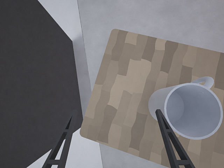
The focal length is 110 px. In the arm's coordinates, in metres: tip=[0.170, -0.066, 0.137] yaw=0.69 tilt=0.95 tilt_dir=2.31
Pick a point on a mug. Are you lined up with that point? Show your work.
Mug: pixel (189, 108)
Spot straight below the gripper: (118, 104)
Gap right in the image ≈ 0.148 m
Gap up in the image ≈ -0.006 m
Image right, in the arm's axes = (cos(yaw), sin(yaw)) = (cos(0.69), sin(0.69)) = (0.771, 0.637)
Image up, in the arm's axes = (-sin(yaw), cos(yaw)) = (-0.637, 0.771)
Move = gap right × image right + gap up × image up = 0.148 × (0.771, 0.637) + (-0.006) × (-0.637, 0.771) = (0.118, 0.090) m
Target = tip + move = (0.170, -0.066) + (0.118, 0.090) = (0.288, 0.024) m
Distance to move = √(0.118² + 0.090²) = 0.148 m
Lined up (within 0.02 m)? 0.148 ≥ 0.02, so no
